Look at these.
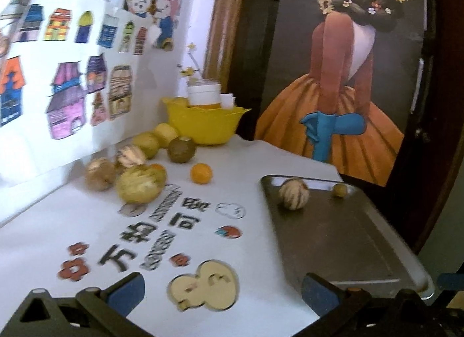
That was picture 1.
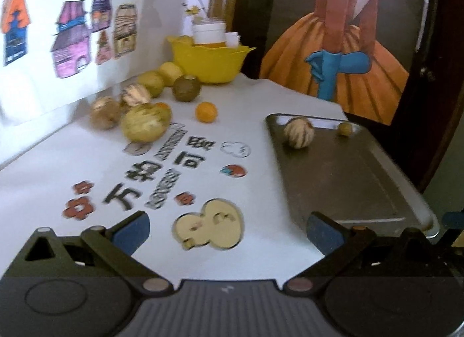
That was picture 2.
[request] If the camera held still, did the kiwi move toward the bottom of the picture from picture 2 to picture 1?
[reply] yes
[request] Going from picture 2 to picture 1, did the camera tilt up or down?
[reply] up
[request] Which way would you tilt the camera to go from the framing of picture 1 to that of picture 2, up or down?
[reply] down
